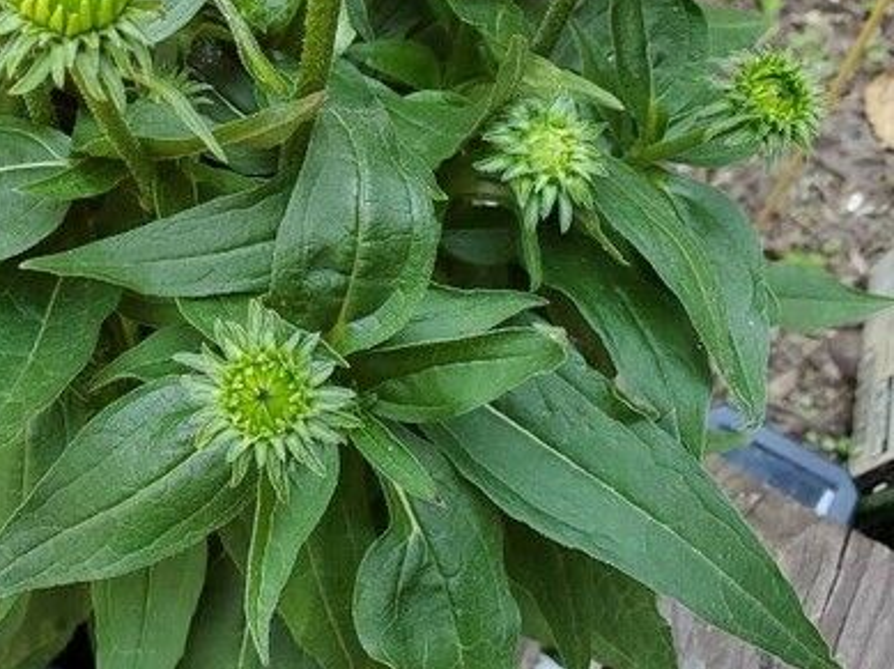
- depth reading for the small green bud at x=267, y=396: 46.9 centimeters
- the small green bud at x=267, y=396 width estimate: 3.0 centimeters
